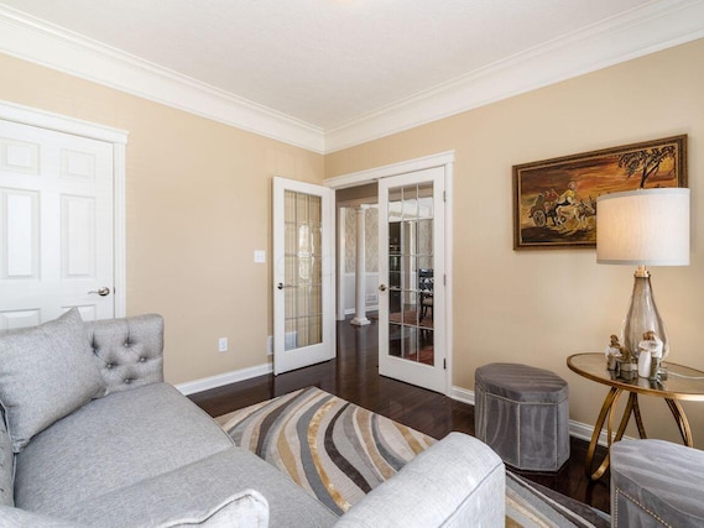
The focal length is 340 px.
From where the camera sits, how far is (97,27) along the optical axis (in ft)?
7.31

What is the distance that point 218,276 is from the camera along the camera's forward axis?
3133 millimetres

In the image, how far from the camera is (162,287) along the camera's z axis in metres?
2.79

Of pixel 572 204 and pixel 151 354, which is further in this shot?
pixel 572 204

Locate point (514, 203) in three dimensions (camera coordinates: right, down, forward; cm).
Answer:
(123, -46, 254)

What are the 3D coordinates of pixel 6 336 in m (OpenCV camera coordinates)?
(-1.37, 0.29, 1.34)

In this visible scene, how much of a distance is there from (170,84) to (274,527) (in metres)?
3.20

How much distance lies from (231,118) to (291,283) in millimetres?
1745

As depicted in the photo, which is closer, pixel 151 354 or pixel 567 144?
pixel 151 354

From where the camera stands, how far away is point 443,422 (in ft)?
8.01

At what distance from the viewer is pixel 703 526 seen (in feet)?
3.08

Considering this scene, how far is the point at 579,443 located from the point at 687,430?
0.74 meters

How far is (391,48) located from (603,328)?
2376 millimetres

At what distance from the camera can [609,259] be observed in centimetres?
169

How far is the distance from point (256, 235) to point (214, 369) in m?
1.33

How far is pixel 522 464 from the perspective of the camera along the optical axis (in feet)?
6.19

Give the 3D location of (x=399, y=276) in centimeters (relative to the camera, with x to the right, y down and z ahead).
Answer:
(46, 12, 330)

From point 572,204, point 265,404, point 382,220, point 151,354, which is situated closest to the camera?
point 151,354

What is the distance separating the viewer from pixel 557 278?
2345 mm

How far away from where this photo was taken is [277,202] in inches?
137

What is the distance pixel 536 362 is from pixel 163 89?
11.9 feet

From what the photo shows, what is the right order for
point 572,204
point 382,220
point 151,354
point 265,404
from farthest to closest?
point 382,220 > point 265,404 > point 572,204 > point 151,354

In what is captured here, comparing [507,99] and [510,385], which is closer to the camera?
[510,385]
